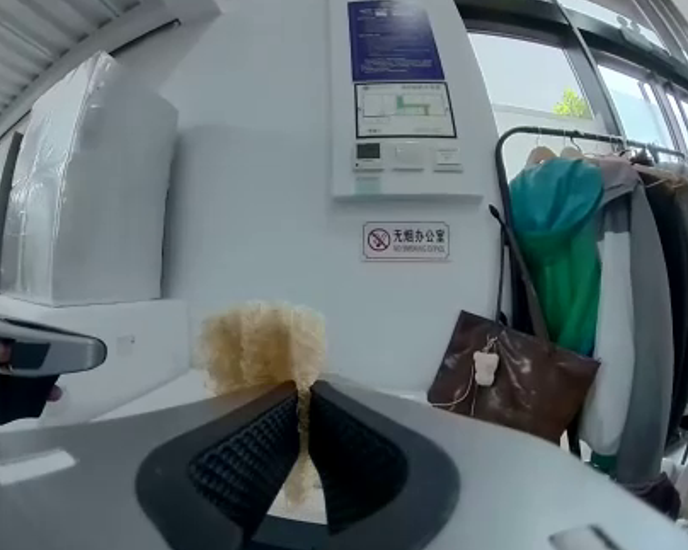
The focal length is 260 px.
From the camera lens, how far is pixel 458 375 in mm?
618

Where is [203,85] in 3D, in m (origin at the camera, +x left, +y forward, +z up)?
(0.545, 0.784, 0.761)

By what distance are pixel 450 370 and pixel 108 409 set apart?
2.762 ft

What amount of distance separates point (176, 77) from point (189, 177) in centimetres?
55.7

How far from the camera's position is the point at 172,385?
0.598 m

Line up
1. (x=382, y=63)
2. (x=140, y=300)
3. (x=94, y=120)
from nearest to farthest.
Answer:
(x=94, y=120) → (x=140, y=300) → (x=382, y=63)

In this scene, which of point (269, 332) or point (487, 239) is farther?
point (487, 239)

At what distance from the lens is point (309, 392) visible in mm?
104

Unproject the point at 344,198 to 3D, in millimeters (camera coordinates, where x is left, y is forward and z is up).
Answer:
(-5, 710, 217)

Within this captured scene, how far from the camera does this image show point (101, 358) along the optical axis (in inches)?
6.03

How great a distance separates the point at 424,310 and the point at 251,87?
3.155 feet

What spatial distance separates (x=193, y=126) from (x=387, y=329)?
985mm

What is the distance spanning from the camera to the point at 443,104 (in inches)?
26.91

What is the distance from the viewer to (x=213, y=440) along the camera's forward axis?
0.055 m

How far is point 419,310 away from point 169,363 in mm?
747

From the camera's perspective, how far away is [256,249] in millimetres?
747

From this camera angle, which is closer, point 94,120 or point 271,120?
point 94,120

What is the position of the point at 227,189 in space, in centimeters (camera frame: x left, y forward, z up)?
(37.8, 75.9, 27.9)

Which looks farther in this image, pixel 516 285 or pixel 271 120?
pixel 271 120

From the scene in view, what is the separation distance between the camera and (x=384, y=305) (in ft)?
2.361

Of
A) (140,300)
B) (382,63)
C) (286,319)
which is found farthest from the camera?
(382,63)

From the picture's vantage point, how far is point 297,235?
0.742 metres

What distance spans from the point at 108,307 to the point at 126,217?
25.9cm
